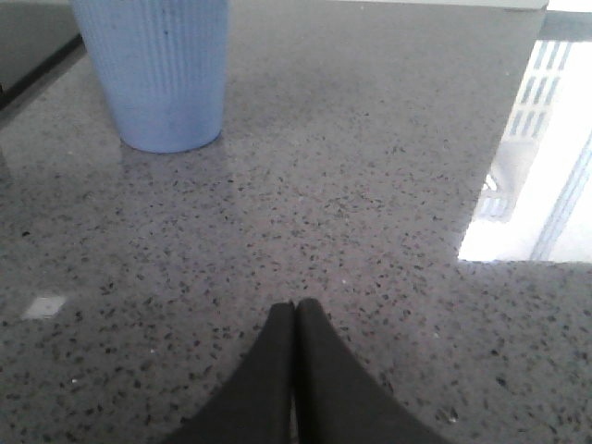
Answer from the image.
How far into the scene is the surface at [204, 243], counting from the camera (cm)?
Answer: 18.6 cm
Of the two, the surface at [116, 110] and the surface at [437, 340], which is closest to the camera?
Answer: The surface at [437, 340]
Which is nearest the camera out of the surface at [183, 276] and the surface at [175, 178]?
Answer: The surface at [183, 276]
